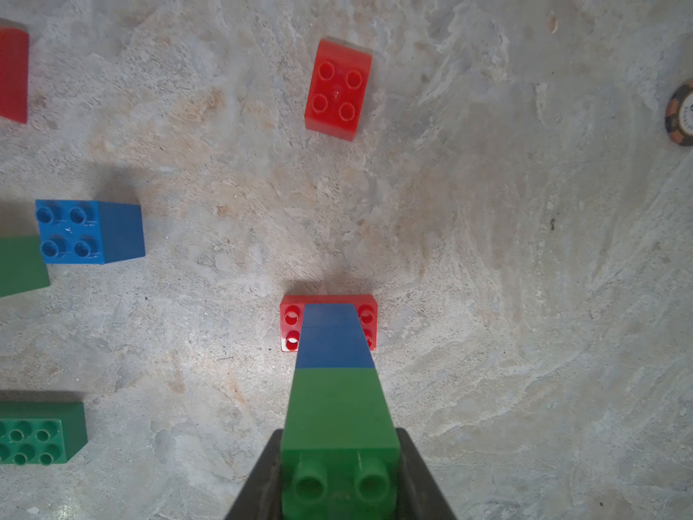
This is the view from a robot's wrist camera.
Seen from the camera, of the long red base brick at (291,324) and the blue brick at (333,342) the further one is the long red base brick.
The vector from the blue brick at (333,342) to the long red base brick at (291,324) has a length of 65 mm.
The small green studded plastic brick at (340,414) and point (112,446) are 231 mm apart.
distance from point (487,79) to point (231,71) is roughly 166 mm
